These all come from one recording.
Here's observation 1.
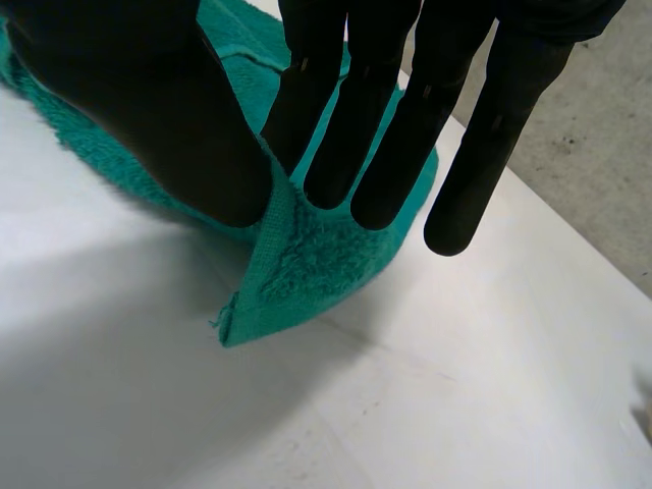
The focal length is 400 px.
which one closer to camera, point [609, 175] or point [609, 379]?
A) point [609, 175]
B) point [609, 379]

B

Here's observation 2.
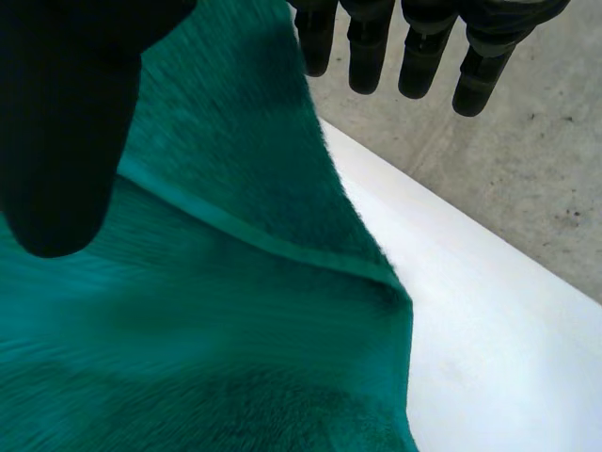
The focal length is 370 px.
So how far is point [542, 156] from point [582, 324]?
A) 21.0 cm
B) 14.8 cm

A

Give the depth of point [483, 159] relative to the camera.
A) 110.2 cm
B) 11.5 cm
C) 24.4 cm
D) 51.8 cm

D

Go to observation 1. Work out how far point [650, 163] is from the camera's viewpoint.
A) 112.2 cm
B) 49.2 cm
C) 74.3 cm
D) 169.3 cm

B

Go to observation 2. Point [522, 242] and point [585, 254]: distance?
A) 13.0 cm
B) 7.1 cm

B

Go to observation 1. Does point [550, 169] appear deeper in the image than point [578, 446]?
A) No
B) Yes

B

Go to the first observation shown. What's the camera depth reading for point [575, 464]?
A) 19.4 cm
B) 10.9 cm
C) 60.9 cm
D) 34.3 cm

A

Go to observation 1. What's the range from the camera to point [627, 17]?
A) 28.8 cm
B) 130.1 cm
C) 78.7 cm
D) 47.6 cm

D

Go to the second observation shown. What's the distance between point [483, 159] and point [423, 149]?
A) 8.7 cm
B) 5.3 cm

A

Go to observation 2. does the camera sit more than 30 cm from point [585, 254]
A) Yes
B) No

A

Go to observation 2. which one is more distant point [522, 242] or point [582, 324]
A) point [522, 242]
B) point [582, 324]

A

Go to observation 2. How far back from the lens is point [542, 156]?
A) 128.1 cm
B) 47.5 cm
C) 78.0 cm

B

